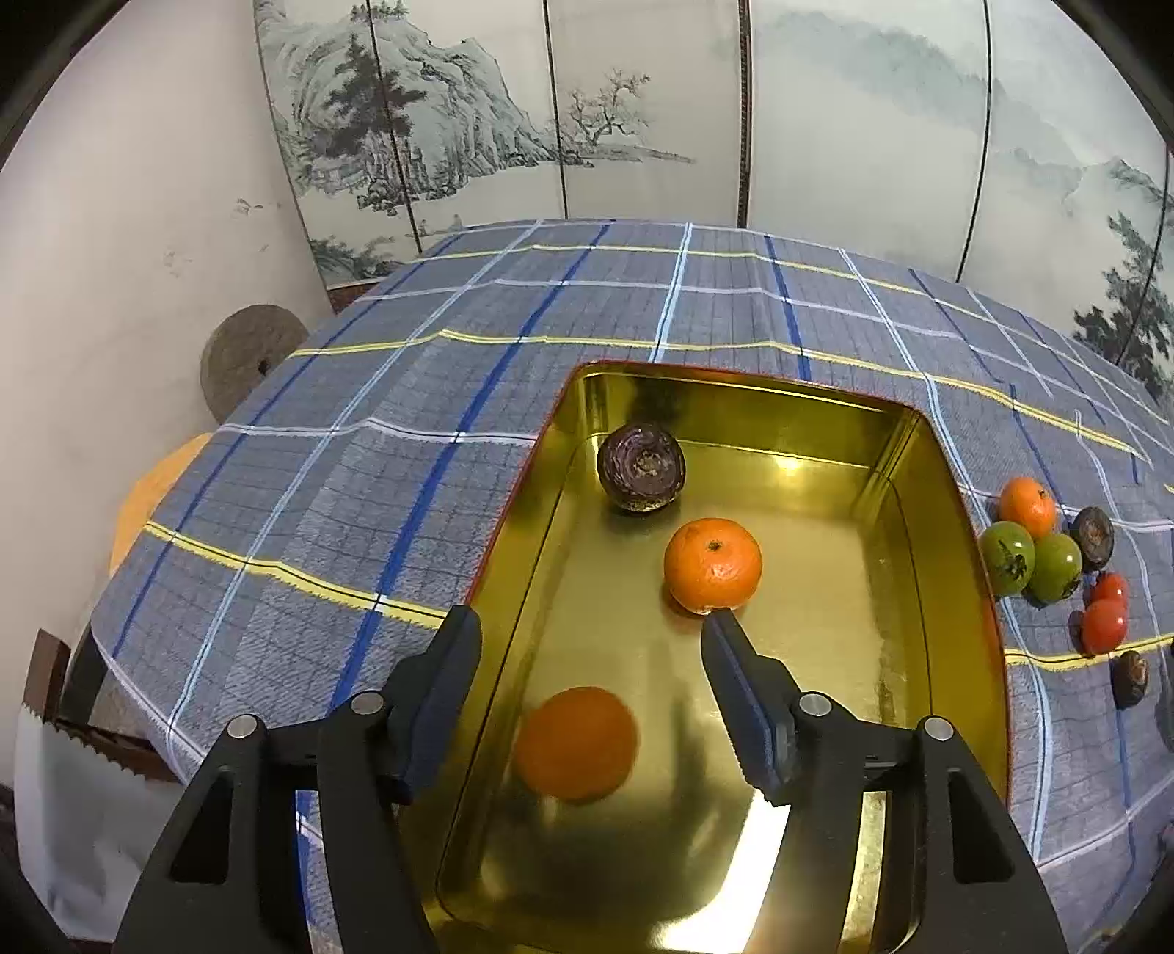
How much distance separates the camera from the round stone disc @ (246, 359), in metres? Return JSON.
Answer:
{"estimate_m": 1.109}
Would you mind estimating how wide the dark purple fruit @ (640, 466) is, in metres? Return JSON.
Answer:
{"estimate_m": 0.039}
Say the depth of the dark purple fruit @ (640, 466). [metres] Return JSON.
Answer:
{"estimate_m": 0.194}
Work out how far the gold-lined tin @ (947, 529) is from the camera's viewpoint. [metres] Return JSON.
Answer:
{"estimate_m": 0.142}
